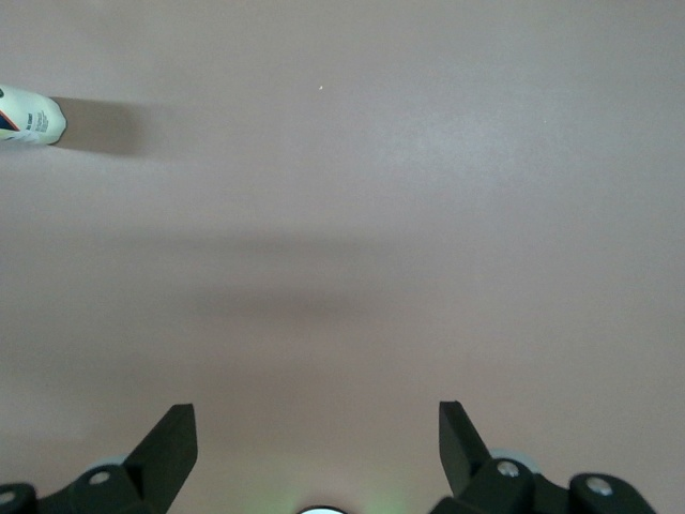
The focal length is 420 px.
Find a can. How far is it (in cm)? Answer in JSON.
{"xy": [29, 117], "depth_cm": 55.4}
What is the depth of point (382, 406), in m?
0.660
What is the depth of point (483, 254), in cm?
60.3
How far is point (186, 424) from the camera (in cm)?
14.3
